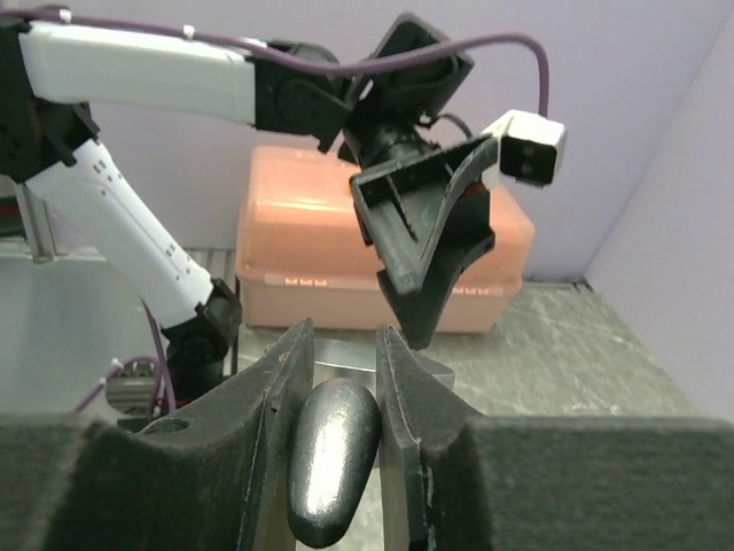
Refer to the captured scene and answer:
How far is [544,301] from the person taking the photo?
3.096ft

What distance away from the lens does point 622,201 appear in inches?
37.71

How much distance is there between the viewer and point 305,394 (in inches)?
4.85

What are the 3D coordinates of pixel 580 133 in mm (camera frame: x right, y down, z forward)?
(366, -242, 850)

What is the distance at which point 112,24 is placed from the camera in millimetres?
376

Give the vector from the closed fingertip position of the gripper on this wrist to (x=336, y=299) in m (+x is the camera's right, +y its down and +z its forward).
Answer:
(-0.037, 0.016, 0.571)

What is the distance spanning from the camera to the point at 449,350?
783mm

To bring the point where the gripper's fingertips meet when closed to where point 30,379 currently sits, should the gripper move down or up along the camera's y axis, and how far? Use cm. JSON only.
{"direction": "down", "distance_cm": 10.9}

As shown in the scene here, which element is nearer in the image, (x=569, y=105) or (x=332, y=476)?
(x=332, y=476)

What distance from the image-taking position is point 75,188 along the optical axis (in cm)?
44.3

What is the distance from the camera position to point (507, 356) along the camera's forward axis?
79.9 cm

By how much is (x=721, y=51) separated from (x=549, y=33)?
287 millimetres

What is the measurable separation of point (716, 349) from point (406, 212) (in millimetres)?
693

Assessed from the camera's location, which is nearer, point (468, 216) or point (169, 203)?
point (468, 216)

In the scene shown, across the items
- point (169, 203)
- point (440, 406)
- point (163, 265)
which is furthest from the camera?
point (169, 203)

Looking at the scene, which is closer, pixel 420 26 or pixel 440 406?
pixel 440 406

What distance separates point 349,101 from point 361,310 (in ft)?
1.348

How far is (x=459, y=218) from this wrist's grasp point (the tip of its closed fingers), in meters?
0.254

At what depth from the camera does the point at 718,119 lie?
77.7 centimetres

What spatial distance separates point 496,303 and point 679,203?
0.378 m

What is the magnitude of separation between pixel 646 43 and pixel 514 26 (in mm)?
223

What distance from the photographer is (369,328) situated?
779 mm

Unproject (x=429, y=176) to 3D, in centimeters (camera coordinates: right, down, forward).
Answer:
(4.1, -6.5, 32.9)

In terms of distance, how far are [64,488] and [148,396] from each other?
2.047 feet

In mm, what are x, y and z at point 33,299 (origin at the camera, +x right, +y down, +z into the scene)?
(-476, 34, 702)

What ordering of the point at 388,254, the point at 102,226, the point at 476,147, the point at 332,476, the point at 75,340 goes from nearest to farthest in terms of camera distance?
1. the point at 332,476
2. the point at 388,254
3. the point at 476,147
4. the point at 102,226
5. the point at 75,340

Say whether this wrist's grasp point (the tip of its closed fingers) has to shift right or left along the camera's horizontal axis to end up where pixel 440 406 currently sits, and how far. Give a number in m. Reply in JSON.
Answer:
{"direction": "right", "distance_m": 0.019}
